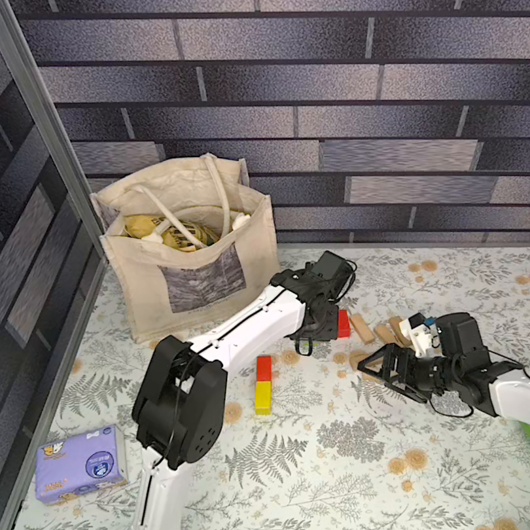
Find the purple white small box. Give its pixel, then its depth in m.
(93, 460), 0.826 m
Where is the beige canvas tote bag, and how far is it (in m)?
(185, 235), 0.910 m
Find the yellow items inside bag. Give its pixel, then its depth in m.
(135, 226), 0.923 m
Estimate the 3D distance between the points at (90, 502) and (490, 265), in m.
1.02
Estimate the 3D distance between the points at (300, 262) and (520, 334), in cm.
54.5
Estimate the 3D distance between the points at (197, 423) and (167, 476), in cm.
9.7
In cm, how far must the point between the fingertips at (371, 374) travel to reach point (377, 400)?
9.3
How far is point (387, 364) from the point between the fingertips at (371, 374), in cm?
10.2
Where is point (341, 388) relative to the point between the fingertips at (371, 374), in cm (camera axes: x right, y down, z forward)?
-5.2, 4.4, 8.8
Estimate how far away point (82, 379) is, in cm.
99.5
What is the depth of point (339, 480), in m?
0.86
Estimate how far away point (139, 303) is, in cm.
98.1
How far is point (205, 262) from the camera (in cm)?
86.1
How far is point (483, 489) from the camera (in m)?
0.85
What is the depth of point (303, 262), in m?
1.21
